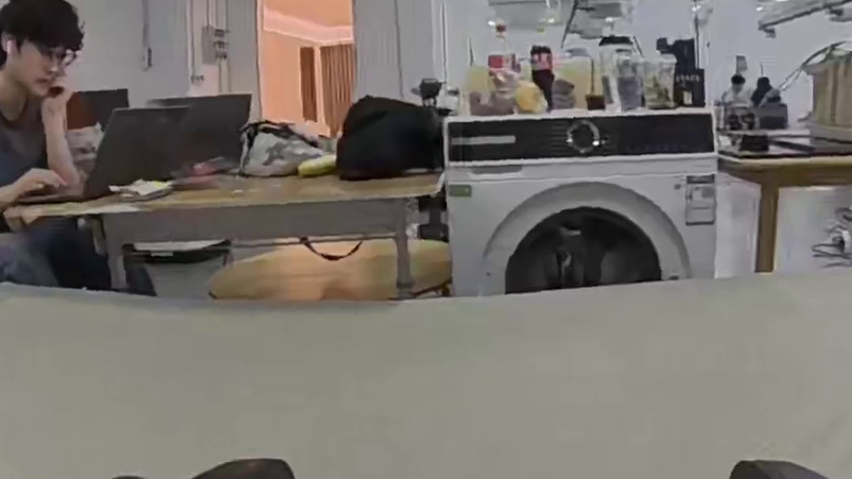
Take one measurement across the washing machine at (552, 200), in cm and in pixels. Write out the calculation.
Actual size ≈ 58.1 cm
Opposite edges: (447, 206), (715, 193)
Apparent size = √((715 − 447)² + (206 − 193)²) = 268 px
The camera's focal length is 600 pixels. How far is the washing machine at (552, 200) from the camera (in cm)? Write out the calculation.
Depth = focal length × actual size ÷ apparent size = 600 × 58.1 ÷ 268 = 130.1 cm
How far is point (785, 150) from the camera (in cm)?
132.7
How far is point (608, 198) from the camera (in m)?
1.273
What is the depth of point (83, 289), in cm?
122.8
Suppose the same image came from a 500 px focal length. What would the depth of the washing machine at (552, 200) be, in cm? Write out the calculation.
Depth = focal length × actual size ÷ apparent size = 500 × 58.1 ÷ 268 = 108.4 cm
